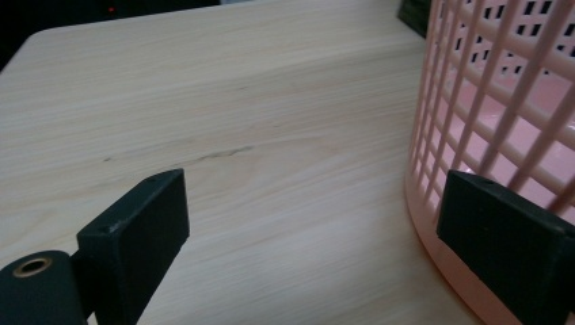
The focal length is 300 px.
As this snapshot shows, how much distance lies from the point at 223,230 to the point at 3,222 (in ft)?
0.438

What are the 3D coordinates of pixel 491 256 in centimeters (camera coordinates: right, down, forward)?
(5.3, 2.5, 7.6)

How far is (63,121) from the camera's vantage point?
0.808 feet

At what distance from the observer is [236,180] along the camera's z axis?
0.189m

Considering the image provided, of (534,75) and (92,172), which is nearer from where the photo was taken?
(534,75)

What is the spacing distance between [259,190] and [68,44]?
36.1cm

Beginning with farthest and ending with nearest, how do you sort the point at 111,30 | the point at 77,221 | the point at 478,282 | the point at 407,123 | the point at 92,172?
the point at 111,30, the point at 407,123, the point at 92,172, the point at 77,221, the point at 478,282

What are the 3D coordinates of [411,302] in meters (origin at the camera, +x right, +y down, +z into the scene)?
(0.056, 0.063, 0.131)

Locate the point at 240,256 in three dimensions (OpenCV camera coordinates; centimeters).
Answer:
(-2.4, 4.8, 15.1)

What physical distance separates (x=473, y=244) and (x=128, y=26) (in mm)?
473

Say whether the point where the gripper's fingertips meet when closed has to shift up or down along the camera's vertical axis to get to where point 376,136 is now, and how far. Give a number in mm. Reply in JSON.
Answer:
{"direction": "up", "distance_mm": 27}

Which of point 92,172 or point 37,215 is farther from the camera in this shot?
point 92,172

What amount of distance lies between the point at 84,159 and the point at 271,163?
5.37 inches

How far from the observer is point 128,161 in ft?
0.677

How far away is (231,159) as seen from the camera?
8.02 inches

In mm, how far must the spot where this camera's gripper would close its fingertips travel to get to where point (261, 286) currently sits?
62

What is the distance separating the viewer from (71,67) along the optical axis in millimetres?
320

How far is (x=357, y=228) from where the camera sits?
0.525 ft

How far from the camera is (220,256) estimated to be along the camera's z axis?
0.498ft

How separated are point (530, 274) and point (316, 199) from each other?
116 mm

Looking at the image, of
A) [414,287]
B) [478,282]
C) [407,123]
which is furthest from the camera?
[407,123]

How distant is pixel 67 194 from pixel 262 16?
0.329 metres

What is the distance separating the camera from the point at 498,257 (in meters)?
0.074

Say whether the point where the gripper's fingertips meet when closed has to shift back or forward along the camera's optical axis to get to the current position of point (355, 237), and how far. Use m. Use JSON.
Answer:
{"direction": "forward", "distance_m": 0.043}

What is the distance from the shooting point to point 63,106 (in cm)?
26.3

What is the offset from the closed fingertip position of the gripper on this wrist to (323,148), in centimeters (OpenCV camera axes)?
(1.6, -1.8, 9.4)

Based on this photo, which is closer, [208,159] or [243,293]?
[243,293]
